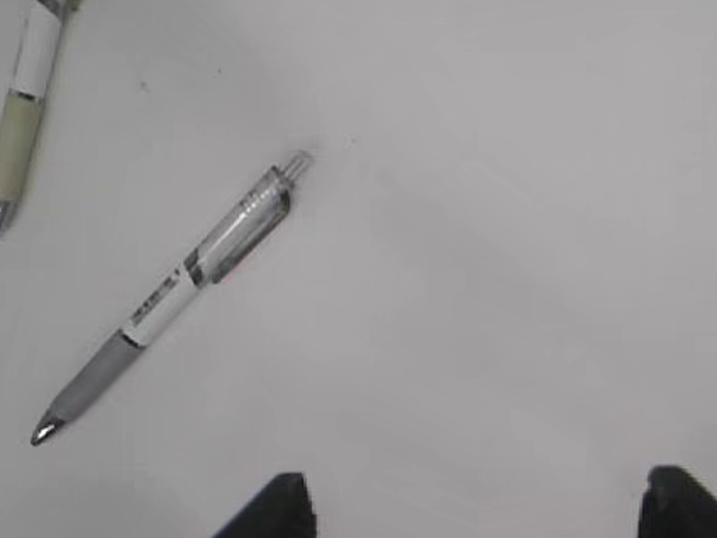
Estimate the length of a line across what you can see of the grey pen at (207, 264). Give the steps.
True span ~ 15.1 cm
Edges: (34, 445), (310, 158)
Apparent span = sqrt((310 - 34)**2 + (445 - 158)**2) = 398 px
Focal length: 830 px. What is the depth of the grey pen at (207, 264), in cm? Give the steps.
Distance = focal length * true span / apparent span = 830 * 15.1 / 398 = 31.5 cm
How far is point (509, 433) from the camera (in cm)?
33.4
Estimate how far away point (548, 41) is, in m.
0.321
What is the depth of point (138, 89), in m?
0.314
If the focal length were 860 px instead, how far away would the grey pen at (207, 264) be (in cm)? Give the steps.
Distance = focal length * true span / apparent span = 860 * 15.1 / 398 = 32.6 cm
